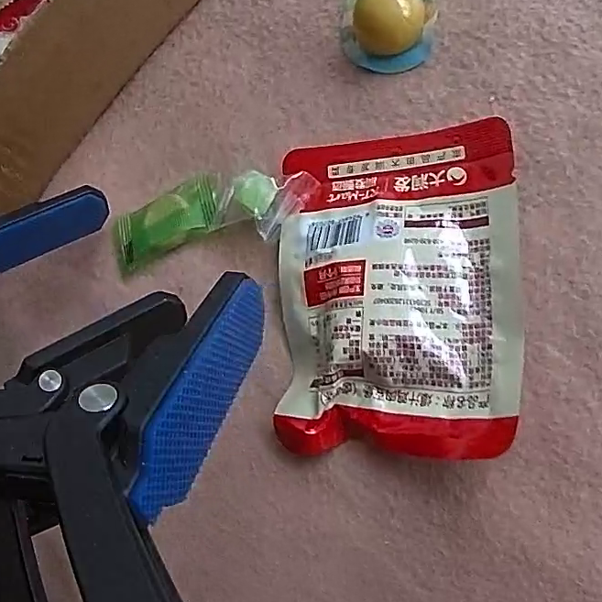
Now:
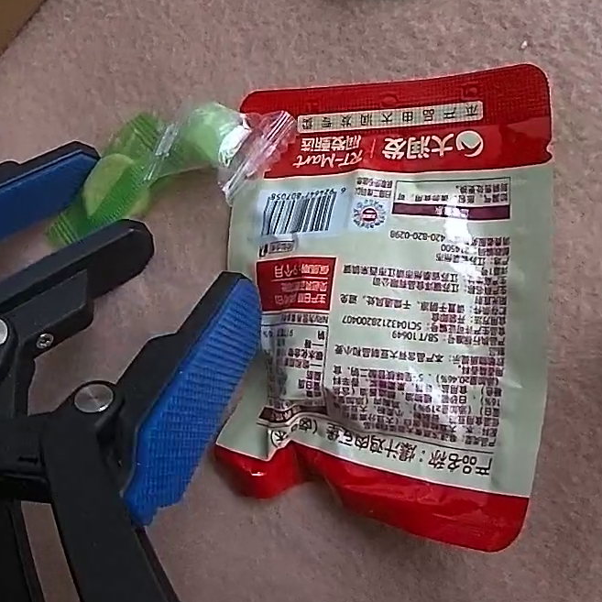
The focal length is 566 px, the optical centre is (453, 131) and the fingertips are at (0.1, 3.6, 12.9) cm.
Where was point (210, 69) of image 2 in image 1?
[261, 139]
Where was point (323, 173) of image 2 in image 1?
[351, 205]
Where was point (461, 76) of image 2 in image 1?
[446, 129]
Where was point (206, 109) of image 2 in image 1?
[245, 176]
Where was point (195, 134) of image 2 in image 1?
[241, 193]
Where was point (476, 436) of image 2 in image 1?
[476, 381]
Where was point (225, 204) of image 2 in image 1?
[268, 239]
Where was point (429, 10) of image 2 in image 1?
[420, 81]
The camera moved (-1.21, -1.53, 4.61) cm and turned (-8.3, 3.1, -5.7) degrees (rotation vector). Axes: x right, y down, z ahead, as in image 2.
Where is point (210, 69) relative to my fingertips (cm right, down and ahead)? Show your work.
In image 1: (261, 139)
Lens distortion: too large to triangulate
Depth ≈ 14.1 cm
Right of the camera ≈ -6.5 cm
Down from the camera ≈ -1.7 cm
Offset = (right, down, depth) - fingertips = (-6.5, -1.7, 14.1) - (0.1, 3.6, 12.9) = (-6.6, -5.3, 1.2) cm
Would the fingertips close on that exact spot? no
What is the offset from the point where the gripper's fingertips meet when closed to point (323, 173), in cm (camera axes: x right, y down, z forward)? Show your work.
In image 1: (351, 205)
Lens distortion: small
Corrected for the turn = (351, 205) rotated by (8.3, -3.1, 5.7) degrees = (317, 111)
Disparity in y = 111 - 173 = -62 px
Pixels from centre = 111 - 131 = -20 px
Depth = (focal length × move down - pixels from centre × move ahead) / disparity = (566 × (-1.53) - (-20) × 4.61) / (-62) = (-865.98 - (-92.2)) / (-62) = -773.78 / (-62) = 12.5 cm
Right of the camera = (x - centre x) × depth / focal length = (323 - 453) × 12.5 / 566 = -2.9 cm
Down from the camera = (y - centre y) × depth / focal length = (173 - 131) × 12.5 / 566 = 0.9 cm
Offset = (right, down, depth) - fingertips = (-2.9, 0.9, 12.5) - (0.1, 3.6, 12.9) = (-3.0, -2.7, -0.4) cm
Would the fingertips close on that exact spot? no
